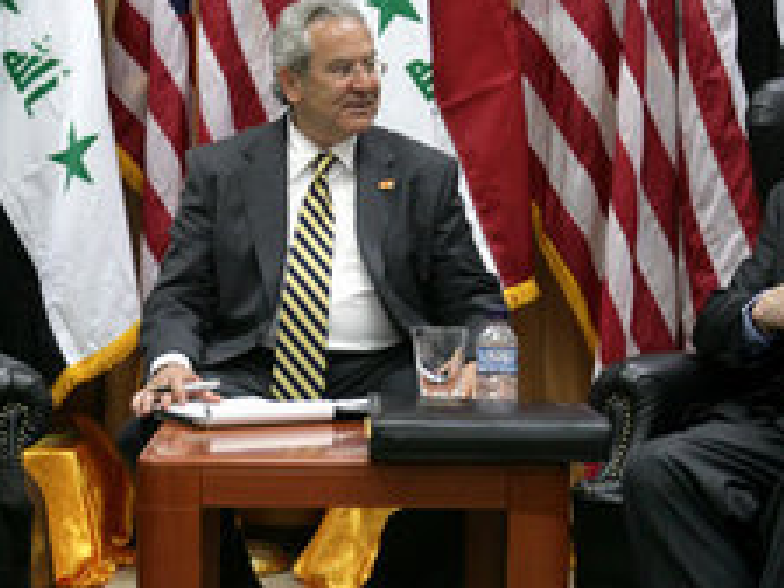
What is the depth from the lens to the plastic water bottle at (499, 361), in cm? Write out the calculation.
Edge pixels: (496, 320), (496, 401)
True size across the line of sight ~ 13.2 cm
Size in the image = 401 - 320 = 81 px
Focal length ~ 1930 px
Depth = focal length * true size / size in the image = 1930 * 13.2 / 81 = 314.5 cm
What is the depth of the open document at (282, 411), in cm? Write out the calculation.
Edge pixels: (165, 413), (374, 408)
True size across the line of sight ~ 34.2 cm
Size in the image = sqrt((374 - 165)**2 + (413 - 408)**2) = 209 px
Depth = focal length * true size / size in the image = 1930 * 34.2 / 209 = 315.8 cm
